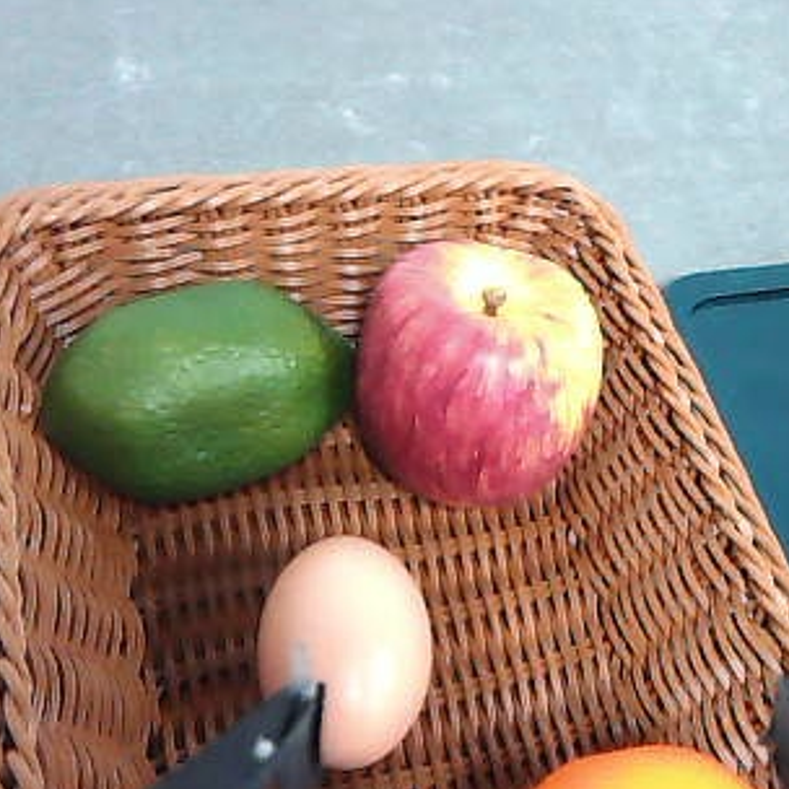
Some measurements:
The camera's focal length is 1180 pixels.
Could you check which is nearer to the camera, the basket or the egg?
A) the basket
B) the egg
B
Camera-to-green fruit range?
A) 311 millimetres
B) 213 millimetres
A
Do you know how wide the green fruit is?
A) 5 millimetres
B) 12 millimetres
C) 56 millimetres
D) 26 millimetres
C
